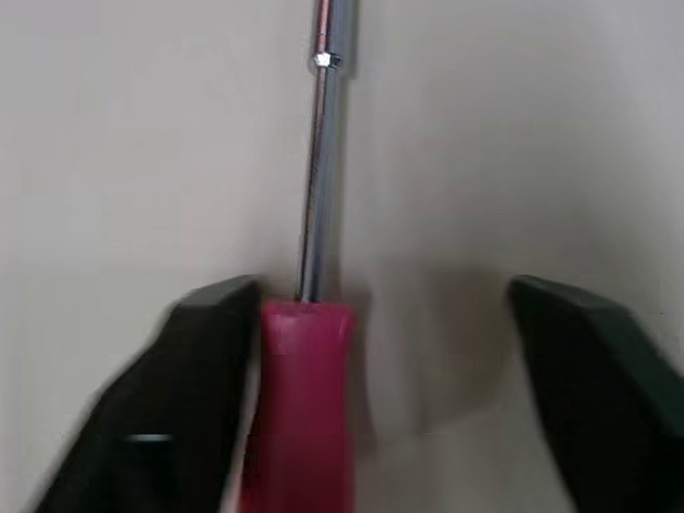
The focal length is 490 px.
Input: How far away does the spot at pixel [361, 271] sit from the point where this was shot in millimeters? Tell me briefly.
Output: Somewhere near 102 mm.
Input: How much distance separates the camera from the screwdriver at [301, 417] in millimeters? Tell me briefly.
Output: About 84 mm.
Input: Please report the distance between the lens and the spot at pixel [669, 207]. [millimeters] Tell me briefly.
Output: Depth: 104 mm.
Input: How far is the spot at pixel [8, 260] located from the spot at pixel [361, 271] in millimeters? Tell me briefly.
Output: Around 77 mm.
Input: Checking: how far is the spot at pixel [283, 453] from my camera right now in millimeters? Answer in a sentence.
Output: The spot at pixel [283, 453] sits about 83 mm away.
